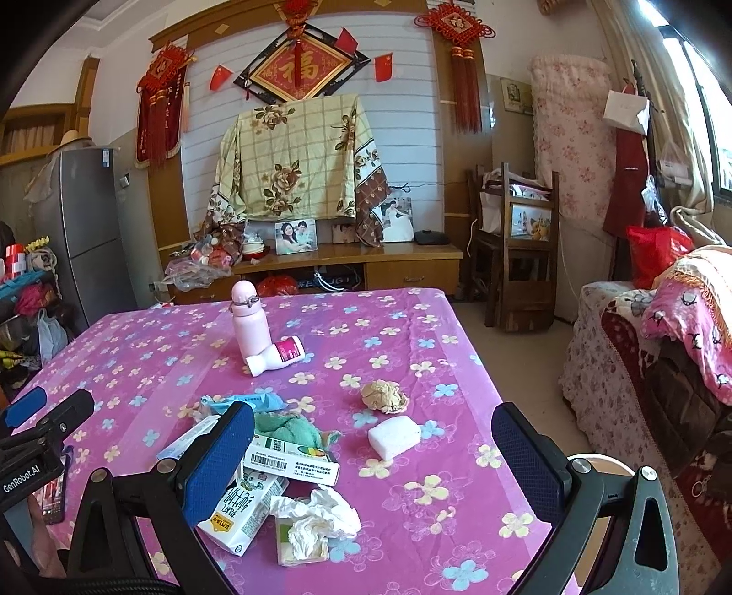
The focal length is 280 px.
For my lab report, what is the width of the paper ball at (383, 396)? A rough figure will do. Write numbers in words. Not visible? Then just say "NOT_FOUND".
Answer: five centimetres
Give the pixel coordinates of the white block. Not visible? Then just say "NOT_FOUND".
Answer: (395, 437)
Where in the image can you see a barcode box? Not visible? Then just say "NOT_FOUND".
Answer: (293, 460)
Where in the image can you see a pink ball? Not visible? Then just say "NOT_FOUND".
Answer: NOT_FOUND
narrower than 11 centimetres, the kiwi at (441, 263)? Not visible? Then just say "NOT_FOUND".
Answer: NOT_FOUND
